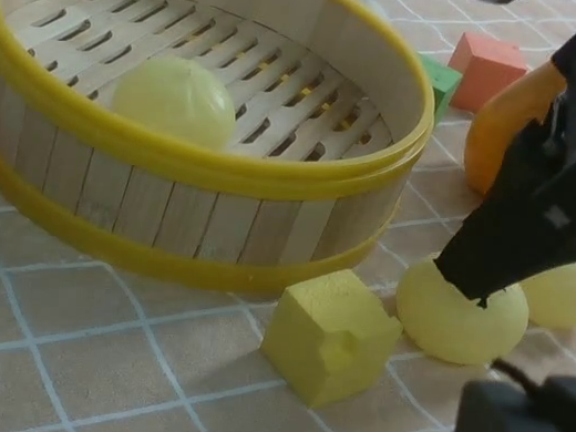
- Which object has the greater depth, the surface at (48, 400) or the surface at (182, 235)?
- the surface at (182, 235)
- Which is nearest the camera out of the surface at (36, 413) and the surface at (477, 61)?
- the surface at (36, 413)
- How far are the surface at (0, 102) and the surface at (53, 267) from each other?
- 76 mm
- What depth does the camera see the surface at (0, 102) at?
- 417 mm
